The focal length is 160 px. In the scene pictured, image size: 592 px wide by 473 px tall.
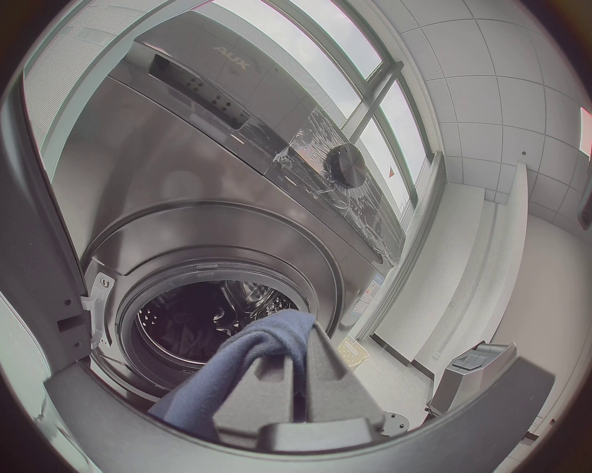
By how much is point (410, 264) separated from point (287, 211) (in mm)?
2315

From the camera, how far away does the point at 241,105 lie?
11.7 centimetres

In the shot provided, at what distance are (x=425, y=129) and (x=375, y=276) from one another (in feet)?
8.668

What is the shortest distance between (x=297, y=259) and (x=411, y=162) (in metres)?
2.348

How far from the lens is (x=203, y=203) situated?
0.463ft

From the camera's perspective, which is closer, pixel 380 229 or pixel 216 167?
pixel 216 167

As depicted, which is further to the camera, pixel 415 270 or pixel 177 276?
pixel 415 270

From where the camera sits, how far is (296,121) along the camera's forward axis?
0.494 ft

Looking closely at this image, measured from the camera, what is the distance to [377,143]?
1301 millimetres

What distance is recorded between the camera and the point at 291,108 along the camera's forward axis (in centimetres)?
14.5

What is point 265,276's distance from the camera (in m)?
0.196

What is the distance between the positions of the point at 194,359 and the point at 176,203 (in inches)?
16.06

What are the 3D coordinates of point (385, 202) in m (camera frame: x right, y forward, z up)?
(0.172, 0.278, 0.063)

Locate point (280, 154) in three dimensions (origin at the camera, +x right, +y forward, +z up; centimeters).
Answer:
(-1.5, 15.4, 8.3)

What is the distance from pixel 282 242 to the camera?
0.200 metres

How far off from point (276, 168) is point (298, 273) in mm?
147

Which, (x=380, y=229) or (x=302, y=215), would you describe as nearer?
(x=302, y=215)

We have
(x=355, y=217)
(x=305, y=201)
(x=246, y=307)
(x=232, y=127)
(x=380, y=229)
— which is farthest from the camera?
(x=246, y=307)

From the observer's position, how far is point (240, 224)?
168mm

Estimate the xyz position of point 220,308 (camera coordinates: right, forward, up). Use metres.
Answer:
(-0.261, 0.497, -0.255)

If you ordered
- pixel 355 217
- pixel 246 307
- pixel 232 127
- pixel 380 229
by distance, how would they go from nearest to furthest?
pixel 232 127, pixel 355 217, pixel 380 229, pixel 246 307

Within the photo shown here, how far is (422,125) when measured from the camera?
155.9cm

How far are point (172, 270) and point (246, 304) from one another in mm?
468
